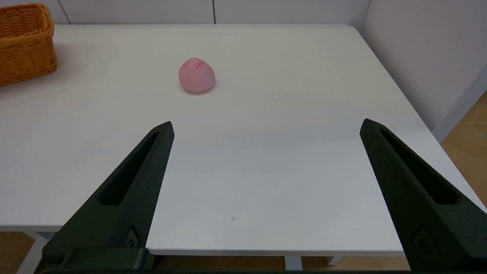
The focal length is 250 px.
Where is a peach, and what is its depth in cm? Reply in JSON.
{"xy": [196, 75], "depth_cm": 41.7}
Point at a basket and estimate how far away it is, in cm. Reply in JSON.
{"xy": [24, 42], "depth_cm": 43.0}
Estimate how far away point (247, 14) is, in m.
0.64
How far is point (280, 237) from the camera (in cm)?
25.6
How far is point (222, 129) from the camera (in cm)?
37.2
